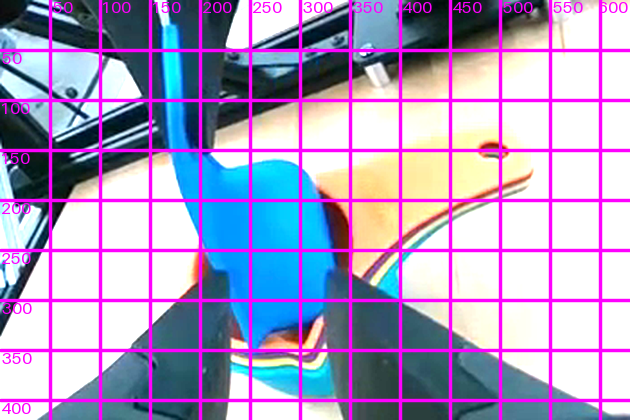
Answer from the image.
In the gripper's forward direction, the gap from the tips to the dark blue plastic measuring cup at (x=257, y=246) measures 7 cm.
